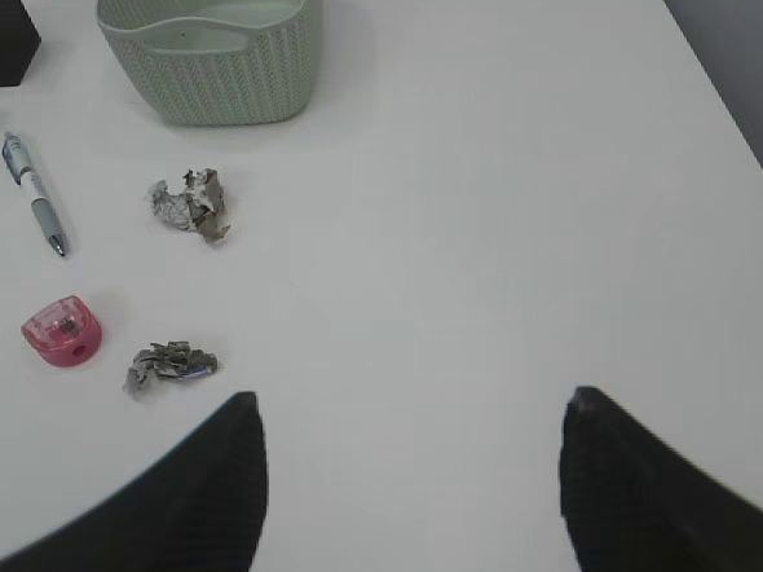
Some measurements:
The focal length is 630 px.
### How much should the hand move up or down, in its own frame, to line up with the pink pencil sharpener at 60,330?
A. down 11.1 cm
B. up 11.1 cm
A

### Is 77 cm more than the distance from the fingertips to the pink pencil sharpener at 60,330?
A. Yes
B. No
A

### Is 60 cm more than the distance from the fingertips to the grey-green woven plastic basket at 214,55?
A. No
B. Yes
B

